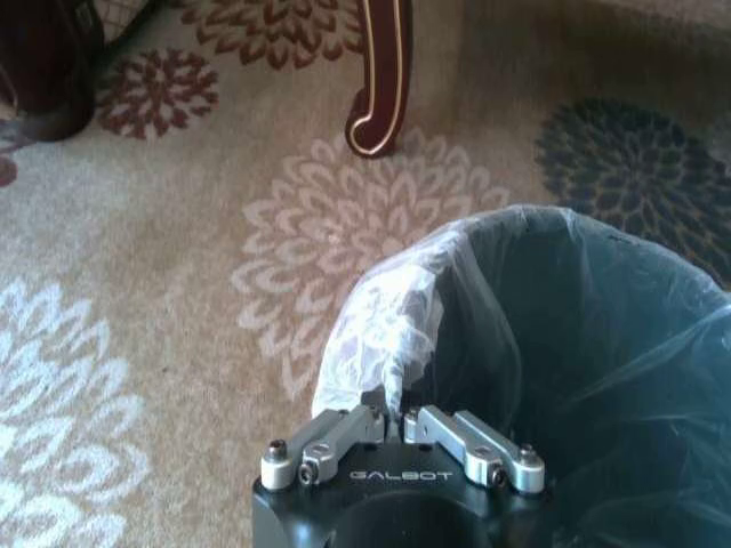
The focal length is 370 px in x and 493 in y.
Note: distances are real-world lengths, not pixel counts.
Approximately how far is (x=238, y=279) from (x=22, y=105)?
15.08 inches

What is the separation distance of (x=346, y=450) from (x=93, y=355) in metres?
0.46

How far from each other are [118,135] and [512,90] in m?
0.75

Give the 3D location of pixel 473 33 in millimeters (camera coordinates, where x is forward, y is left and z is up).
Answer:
(853, -238, 418)

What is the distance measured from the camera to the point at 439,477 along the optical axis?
126 mm

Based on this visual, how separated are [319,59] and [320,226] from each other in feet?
1.14

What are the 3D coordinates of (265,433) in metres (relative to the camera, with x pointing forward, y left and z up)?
(0.430, 0.122, -0.137)

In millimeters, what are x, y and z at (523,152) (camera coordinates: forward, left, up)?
(684, -283, 171)

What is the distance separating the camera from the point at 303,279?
0.53 m

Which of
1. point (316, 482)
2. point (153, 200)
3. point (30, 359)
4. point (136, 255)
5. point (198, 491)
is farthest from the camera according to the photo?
point (153, 200)

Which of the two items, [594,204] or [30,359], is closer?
[30,359]

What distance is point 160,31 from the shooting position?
0.79m

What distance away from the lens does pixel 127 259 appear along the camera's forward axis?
0.53 metres

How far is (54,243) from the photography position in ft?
1.73

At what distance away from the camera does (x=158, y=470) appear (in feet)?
1.32

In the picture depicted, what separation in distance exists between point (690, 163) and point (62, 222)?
3.522 ft

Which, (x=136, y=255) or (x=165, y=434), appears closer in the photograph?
(x=165, y=434)

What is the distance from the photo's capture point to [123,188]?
1.924 feet

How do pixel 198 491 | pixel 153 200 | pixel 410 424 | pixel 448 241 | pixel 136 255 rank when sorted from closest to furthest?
pixel 410 424, pixel 448 241, pixel 198 491, pixel 136 255, pixel 153 200

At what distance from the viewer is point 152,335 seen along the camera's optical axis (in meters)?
0.48

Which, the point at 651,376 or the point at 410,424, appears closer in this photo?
the point at 410,424

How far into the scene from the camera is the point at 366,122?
2.000 ft

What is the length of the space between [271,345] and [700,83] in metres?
0.99
